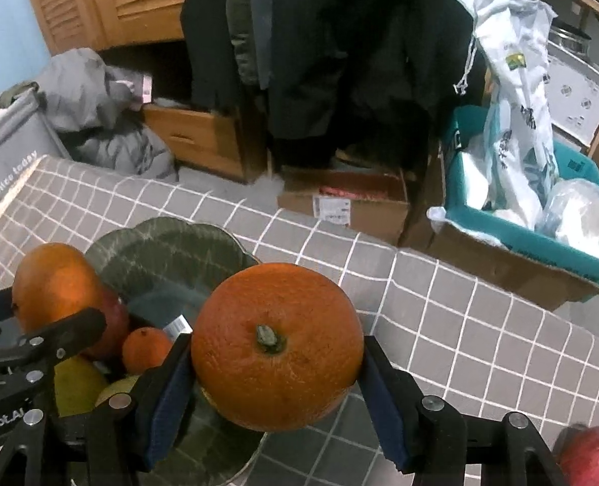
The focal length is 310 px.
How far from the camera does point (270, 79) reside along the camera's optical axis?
0.413 m

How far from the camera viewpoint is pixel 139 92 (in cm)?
72.8

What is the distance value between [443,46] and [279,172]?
22.85 inches

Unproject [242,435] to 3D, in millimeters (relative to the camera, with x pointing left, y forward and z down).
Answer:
(40, 193, 139)

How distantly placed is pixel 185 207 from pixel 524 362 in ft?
1.220

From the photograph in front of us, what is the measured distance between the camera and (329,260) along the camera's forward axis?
10.62 inches

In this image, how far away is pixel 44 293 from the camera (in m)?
0.116

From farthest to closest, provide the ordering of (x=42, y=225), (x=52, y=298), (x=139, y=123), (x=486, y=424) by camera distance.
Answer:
(x=139, y=123) > (x=42, y=225) > (x=52, y=298) > (x=486, y=424)

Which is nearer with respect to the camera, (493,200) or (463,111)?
(493,200)

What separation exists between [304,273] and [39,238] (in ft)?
1.348

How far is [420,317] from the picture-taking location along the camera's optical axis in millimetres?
239

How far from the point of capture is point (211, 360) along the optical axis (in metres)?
0.087

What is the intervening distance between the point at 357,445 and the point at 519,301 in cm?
19.0

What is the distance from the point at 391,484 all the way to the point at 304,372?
0.564 feet

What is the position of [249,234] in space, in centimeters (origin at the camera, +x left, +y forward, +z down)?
(4.7, 29.0, -0.8)

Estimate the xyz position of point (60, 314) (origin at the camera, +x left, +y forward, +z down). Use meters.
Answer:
(0.119, 0.119, 0.034)

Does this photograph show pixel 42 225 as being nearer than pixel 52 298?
No

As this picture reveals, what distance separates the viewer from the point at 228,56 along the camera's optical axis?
1.473 ft

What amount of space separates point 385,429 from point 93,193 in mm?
407

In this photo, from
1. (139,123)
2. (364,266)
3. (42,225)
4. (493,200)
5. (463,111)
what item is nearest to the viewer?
(364,266)

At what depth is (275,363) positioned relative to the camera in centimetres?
8.4

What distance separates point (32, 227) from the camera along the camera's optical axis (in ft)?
1.058

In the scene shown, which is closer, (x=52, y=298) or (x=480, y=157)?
(x=52, y=298)
